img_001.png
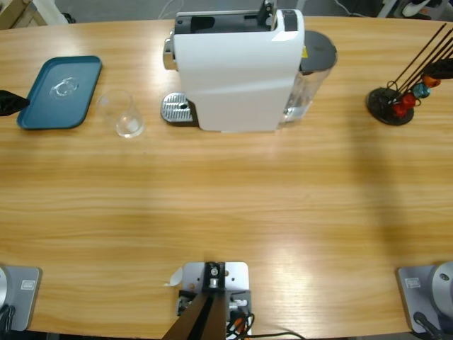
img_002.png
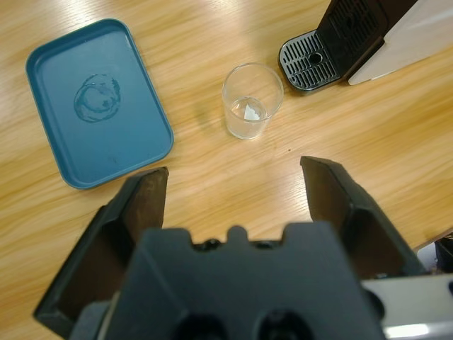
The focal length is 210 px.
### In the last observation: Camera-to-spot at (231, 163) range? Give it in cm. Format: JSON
{"result_cm": 32.2}

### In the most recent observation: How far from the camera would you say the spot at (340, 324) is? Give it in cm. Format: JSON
{"result_cm": 3.9}

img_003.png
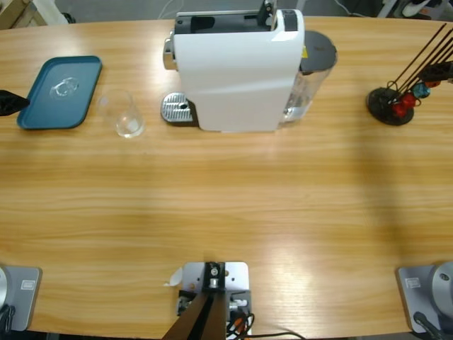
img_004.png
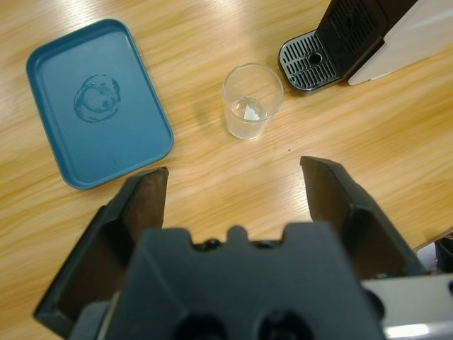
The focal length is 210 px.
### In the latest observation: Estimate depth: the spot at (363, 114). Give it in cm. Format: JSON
{"result_cm": 33.3}

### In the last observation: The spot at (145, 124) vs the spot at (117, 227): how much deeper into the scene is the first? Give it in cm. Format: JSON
{"result_cm": 24.5}

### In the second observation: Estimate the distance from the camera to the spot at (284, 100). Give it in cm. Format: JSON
{"result_cm": 33.1}

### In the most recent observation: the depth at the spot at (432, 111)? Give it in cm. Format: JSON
{"result_cm": 33.5}

